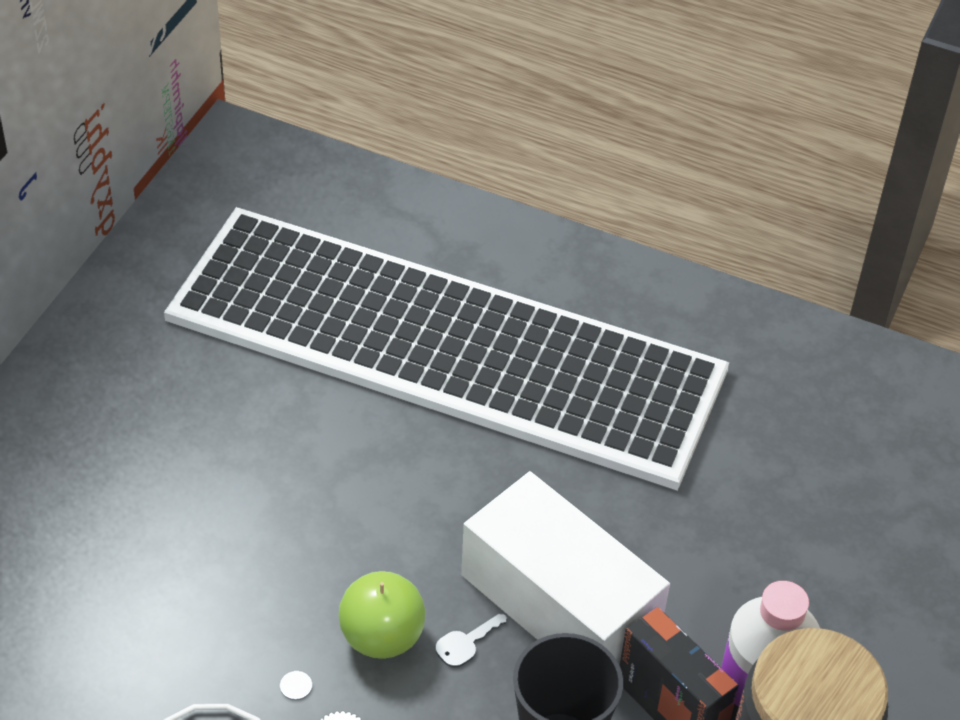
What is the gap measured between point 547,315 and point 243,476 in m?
0.28

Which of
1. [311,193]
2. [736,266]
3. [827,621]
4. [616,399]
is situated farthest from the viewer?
[736,266]

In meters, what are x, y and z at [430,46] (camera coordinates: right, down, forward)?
(-0.074, -0.472, 2.993)

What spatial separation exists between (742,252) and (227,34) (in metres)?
0.86

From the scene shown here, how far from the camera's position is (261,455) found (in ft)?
4.98

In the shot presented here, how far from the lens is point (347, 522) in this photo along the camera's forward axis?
1.48 meters

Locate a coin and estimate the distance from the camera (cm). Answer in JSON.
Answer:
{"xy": [296, 685], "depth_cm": 138.5}

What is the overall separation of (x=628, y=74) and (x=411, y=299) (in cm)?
143.8

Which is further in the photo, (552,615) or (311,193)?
(311,193)

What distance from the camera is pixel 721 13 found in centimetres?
306.8

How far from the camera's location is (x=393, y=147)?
284.6cm

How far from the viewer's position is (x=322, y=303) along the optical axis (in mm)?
1600

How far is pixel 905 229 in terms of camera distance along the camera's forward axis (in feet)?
7.98

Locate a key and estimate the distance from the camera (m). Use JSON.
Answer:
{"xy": [464, 643], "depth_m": 1.410}

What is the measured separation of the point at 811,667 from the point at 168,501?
1.683 feet

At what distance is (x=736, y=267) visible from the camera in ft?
8.91

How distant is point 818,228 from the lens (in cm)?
277.0

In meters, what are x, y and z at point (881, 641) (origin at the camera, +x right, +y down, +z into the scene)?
(0.288, 0.202, 1.428)

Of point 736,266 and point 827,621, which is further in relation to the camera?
point 736,266
